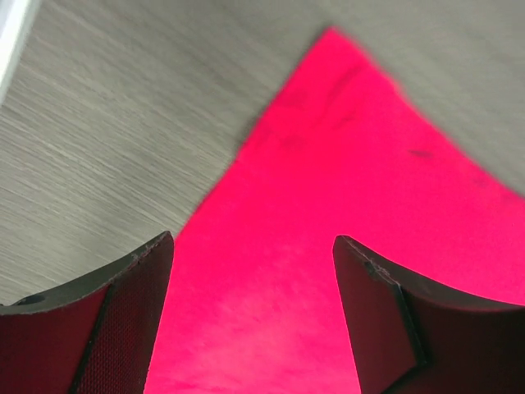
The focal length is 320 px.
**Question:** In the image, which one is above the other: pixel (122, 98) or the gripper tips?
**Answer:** pixel (122, 98)

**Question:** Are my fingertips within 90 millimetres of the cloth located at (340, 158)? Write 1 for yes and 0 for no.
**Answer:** 0

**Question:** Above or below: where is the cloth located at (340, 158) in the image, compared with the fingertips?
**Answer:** above

